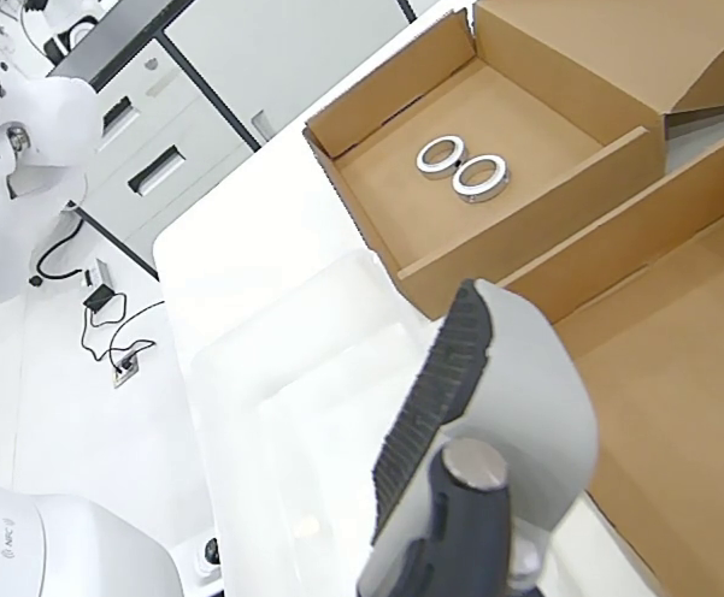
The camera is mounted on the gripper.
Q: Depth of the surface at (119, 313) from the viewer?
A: about 2419mm
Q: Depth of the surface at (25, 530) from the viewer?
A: about 447mm
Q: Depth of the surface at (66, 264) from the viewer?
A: about 2945mm
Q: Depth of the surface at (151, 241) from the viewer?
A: about 1110mm
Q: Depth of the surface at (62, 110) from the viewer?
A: about 439mm
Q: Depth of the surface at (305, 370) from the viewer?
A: about 593mm
